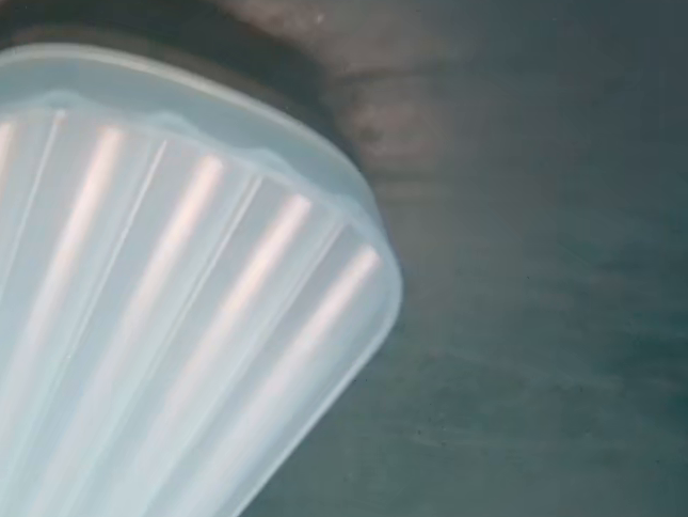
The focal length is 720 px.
What's the depth of the spot at pixel [265, 134] in this frame? Report lengths in centimetres. Reply in plain English. -> From the lens, the spot at pixel [265, 134] is about 9.8 cm away.
What is the distance between the camera and the spot at pixel [34, 167]? Report lengths in centimetres. Reply in plain English. -> Looking through the camera, the spot at pixel [34, 167] is about 9.0 cm away.
Can you tell how far the spot at pixel [641, 484] is from the camera? Report lengths in centimetres. Reply in plain English. -> Along the camera's viewing axis, the spot at pixel [641, 484] is 19.6 cm out.
What's the length of the vector from the spot at pixel [569, 33] to the spot at pixel [34, 167]? Report lengths in centimetres. Reply in plain English. -> The actual distance between the spot at pixel [569, 33] and the spot at pixel [34, 167] is close to 7.8 cm.
